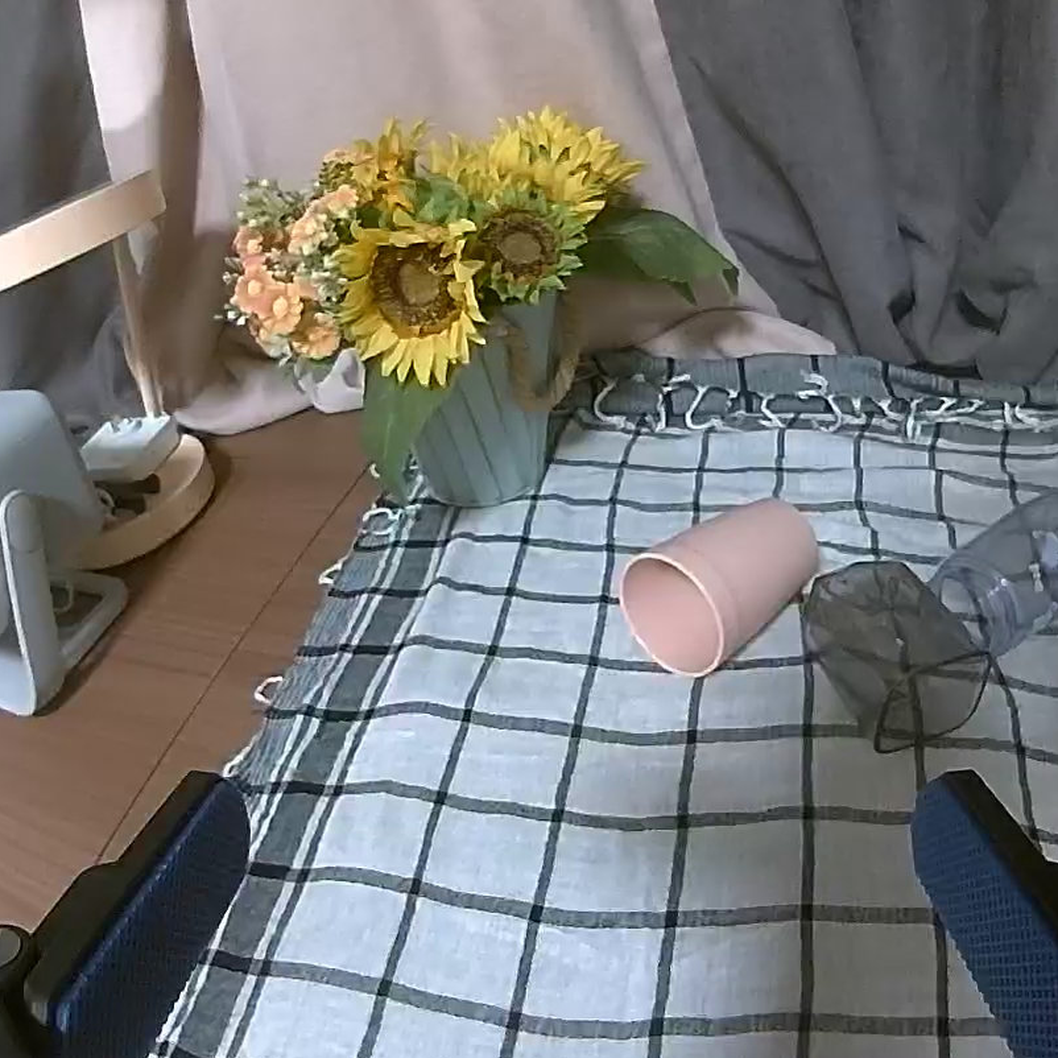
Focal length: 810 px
**With 12 o'clock as straight ahead, which is closer to the direction of the pink cup for a viewer at the camera looking where it looks: 3 o'clock or 9 o'clock?
A) 9 o'clock B) 3 o'clock**
B

**If the pink cup is the target, which direction of camera turn would correct the aim, left or right?
A) left B) right**
B

